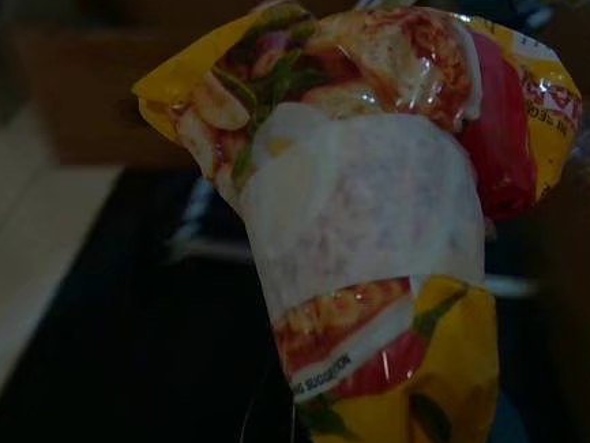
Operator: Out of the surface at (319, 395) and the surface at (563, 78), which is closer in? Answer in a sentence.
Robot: That's the surface at (319, 395).
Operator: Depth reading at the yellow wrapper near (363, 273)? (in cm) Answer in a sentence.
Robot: The camera is 6.1 cm from the yellow wrapper near (363, 273).
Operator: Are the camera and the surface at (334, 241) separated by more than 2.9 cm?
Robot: yes
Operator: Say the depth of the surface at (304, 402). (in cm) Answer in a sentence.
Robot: It's 6.3 cm away.
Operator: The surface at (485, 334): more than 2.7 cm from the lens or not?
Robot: yes
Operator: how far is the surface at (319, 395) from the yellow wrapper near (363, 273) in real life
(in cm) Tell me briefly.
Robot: Around 1.5 cm.
